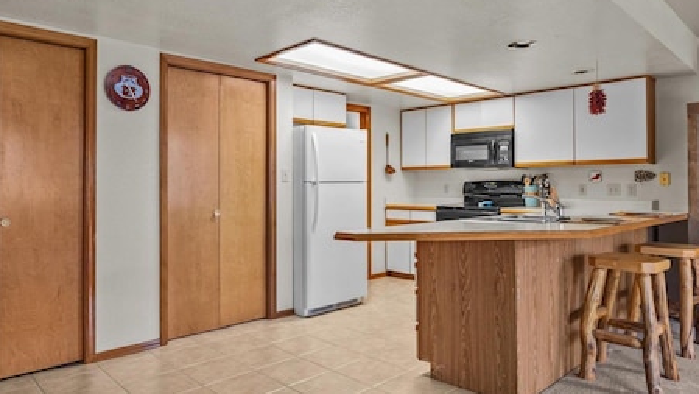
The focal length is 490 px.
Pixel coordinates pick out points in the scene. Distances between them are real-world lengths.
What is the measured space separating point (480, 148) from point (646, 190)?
1.57 metres

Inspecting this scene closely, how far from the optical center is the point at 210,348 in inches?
137

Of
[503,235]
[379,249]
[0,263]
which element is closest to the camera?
[503,235]

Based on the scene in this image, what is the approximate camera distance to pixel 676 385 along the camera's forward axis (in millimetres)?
2819

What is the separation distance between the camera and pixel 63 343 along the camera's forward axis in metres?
3.09

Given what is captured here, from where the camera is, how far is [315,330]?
3.88 metres

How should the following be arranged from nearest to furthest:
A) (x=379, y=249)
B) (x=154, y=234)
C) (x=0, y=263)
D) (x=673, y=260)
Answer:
(x=0, y=263)
(x=154, y=234)
(x=673, y=260)
(x=379, y=249)

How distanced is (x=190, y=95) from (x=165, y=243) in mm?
1130

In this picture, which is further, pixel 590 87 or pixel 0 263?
pixel 590 87

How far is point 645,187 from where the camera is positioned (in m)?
4.49

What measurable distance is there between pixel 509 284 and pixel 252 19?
2.02 metres

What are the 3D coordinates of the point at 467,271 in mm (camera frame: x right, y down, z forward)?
(659, 416, 2782)

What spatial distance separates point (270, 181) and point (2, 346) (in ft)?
7.11

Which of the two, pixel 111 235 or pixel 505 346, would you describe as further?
pixel 111 235

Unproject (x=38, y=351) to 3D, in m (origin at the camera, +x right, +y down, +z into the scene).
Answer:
(-1.92, 0.95, 3.00)

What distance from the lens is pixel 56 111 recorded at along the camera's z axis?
9.94 feet

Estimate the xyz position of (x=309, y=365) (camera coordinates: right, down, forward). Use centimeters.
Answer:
(-26, 107, 316)

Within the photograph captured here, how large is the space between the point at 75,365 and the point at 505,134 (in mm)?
4257

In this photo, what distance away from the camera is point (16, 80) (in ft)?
9.44

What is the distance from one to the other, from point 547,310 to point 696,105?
2338 mm

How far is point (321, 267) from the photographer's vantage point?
433 cm

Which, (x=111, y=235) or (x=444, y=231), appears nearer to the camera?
(x=444, y=231)

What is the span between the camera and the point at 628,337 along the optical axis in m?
2.78
